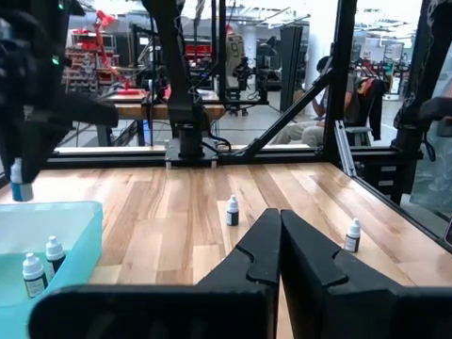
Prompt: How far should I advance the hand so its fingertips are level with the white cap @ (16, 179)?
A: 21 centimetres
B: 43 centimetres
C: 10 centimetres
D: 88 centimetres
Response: A

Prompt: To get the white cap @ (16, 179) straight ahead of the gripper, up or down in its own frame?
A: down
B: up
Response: A

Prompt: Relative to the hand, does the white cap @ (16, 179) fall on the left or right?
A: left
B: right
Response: A

